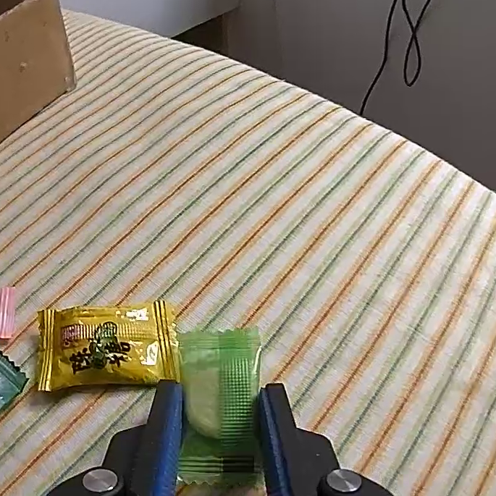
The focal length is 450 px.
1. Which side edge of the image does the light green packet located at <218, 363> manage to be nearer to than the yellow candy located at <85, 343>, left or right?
right
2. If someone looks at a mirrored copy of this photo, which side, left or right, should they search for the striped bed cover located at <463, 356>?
left
